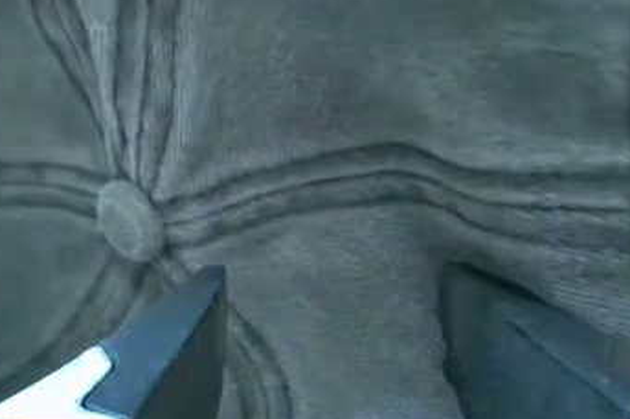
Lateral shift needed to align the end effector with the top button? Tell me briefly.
For the top button: 4 centimetres to the left.
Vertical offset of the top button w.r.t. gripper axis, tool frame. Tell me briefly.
1 centimetre up relative to the gripper axis.
